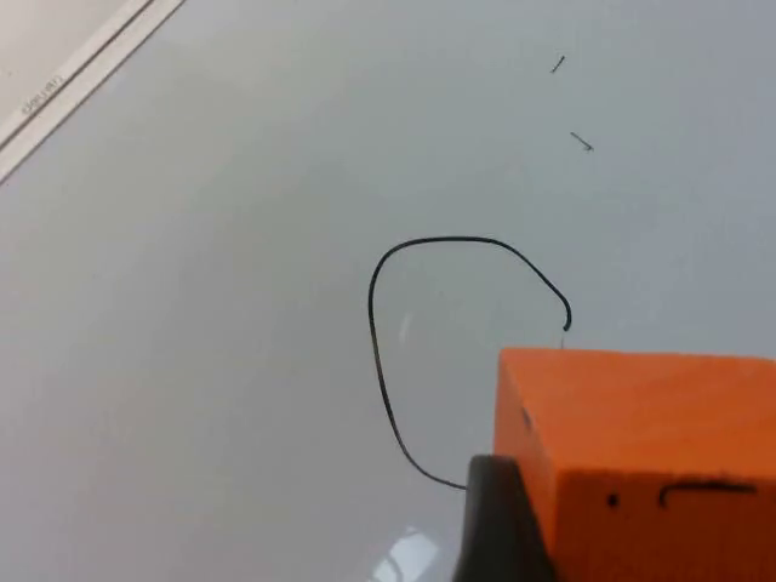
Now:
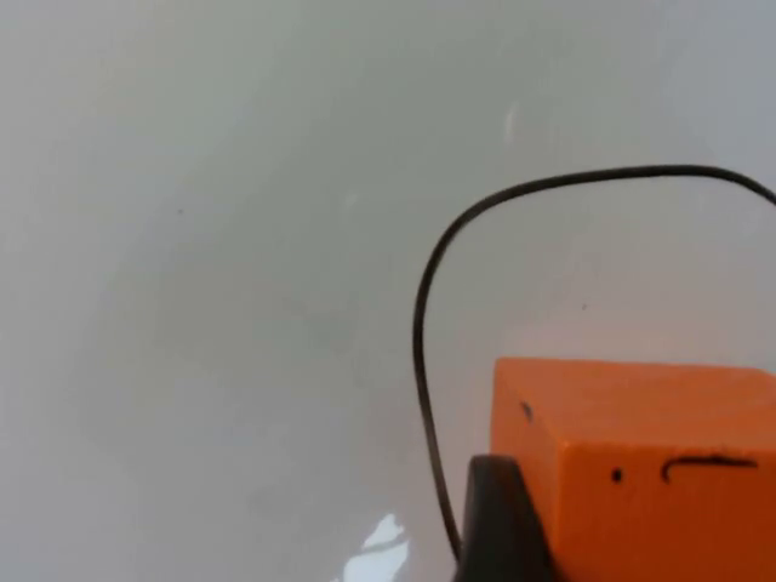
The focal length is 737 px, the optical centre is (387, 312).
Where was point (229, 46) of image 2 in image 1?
[295, 179]
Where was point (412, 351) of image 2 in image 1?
[366, 307]
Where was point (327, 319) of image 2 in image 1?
[329, 291]
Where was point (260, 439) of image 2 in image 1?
[296, 343]
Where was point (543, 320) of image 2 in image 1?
[423, 297]
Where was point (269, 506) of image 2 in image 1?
[298, 375]
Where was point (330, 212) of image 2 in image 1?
[333, 247]
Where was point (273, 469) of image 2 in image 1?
[301, 358]
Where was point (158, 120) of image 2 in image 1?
[262, 205]
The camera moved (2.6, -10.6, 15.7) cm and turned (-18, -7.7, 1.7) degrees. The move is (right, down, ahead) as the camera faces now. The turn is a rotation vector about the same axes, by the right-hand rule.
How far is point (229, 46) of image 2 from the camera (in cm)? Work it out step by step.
Match in image 1: (295, 179)
Lens distortion: small
With the camera's turn undone = (295, 179) rotated by (18, 7.7, -1.7) degrees = (382, -80)
Disparity in x = 382 - 229 = 153 px
Pixels from centre = 382 - 387 = -5 px
Depth = (focal length * move right - pixels from centre * move ahead) / disparity = (737 * 2.6 - (-5) * 15.7) / 153 = (1916.2 - (-78.5)) / 153 = 1994.7 / 153 = 13.0 cm
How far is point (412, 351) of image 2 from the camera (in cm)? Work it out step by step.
Match in image 1: (366, 307)
Lens distortion: small
With the camera's turn undone = (366, 307) rotated by (18, 7.7, -1.7) degrees = (464, 65)
Disparity in y = 65 - 351 = -286 px
Pixels from centre = 65 - 312 = -247 px
Depth = (focal length * move down - pixels from centre * move ahead) / disparity = (737 * (-10.6) - (-247) * 15.7) / (-286) = (-7812.2 - (-3877.9)) / (-286) = -3934.3 / (-286) = 13.8 cm
